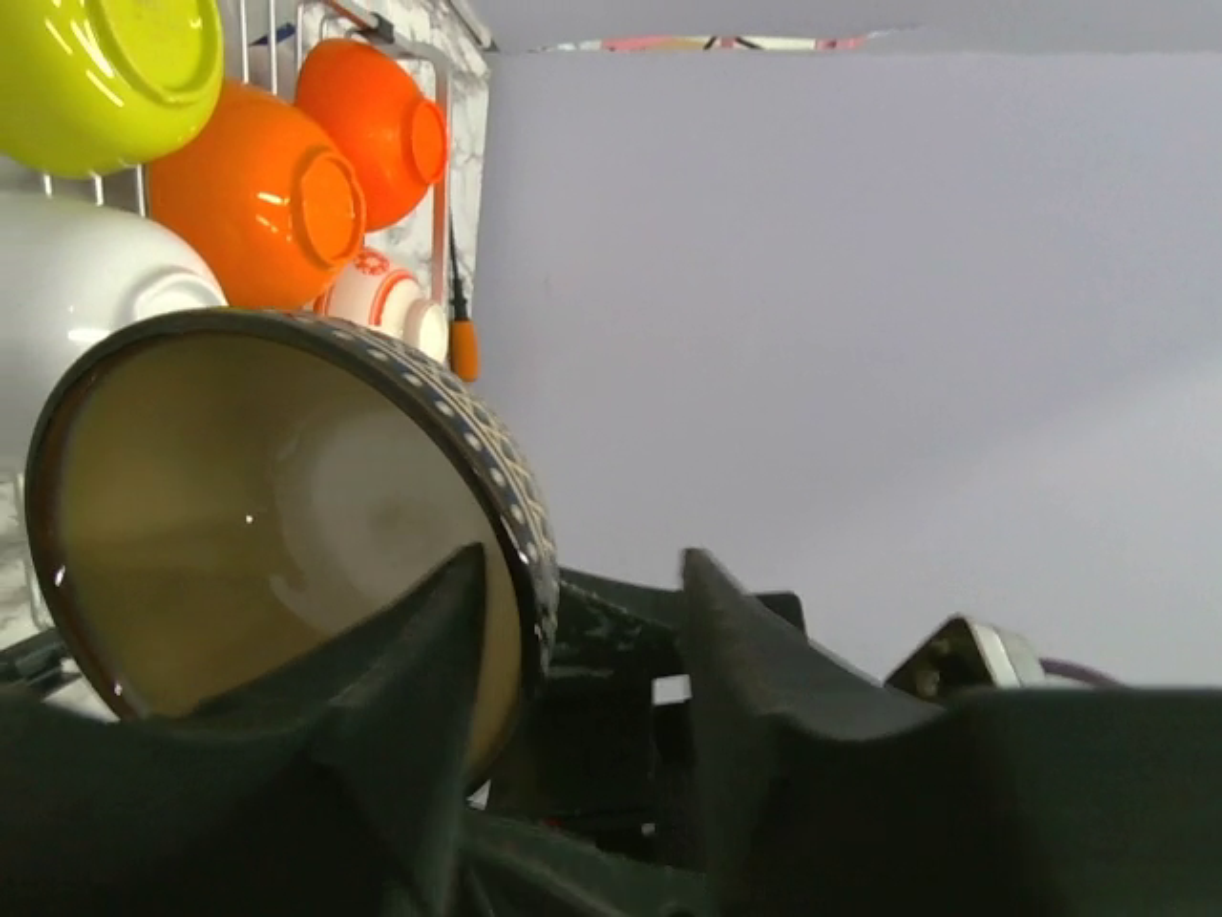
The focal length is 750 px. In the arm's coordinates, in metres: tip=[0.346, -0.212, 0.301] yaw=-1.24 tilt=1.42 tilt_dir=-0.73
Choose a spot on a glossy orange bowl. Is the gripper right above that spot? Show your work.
Glossy orange bowl: pixel (354, 90)
Where the gripper would land: (159, 527)
Error right in the picture ≈ 0.306 m
Error up in the picture ≈ 0.118 m
Picture right, in the arm's axes = (cos(yaw), sin(yaw)) = (cos(-1.24), sin(-1.24)) = (0.325, -0.946)
Picture up, in the arm's axes = (-sin(yaw), cos(yaw)) = (0.946, 0.325)
Move = error right * picture right + error up * picture up = 0.306 * (0.325, -0.946) + 0.118 * (0.946, 0.325) = (0.211, -0.251) m
Target = tip + move = (0.346, -0.212) + (0.211, -0.251) = (0.557, -0.463) m
Length of the move = sqrt(0.211^2 + (-0.251)^2) = 0.328 m
Lined up (within 0.02 m)? 0.328 >= 0.02, so no
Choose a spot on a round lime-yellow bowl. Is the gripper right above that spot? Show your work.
Round lime-yellow bowl: pixel (107, 81)
Where the gripper would land: (159, 527)
Error right in the picture ≈ 0.118 m (as if seen from straight overhead; perspective puts the point's pixel left of the landing spot)
Error up in the picture ≈ 0.102 m
Picture right, in the arm's axes = (cos(yaw), sin(yaw)) = (cos(-1.24), sin(-1.24)) = (0.325, -0.946)
Picture up, in the arm's axes = (-sin(yaw), cos(yaw)) = (0.946, 0.325)
Move = error right * picture right + error up * picture up = 0.118 * (0.325, -0.946) + 0.102 * (0.946, 0.325) = (0.135, -0.078) m
Target = tip + move = (0.346, -0.212) + (0.135, -0.078) = (0.481, -0.290) m
Length of the move = sqrt(0.135^2 + (-0.078)^2) = 0.156 m
Lined up (within 0.02 m)? 0.156 >= 0.02, so no
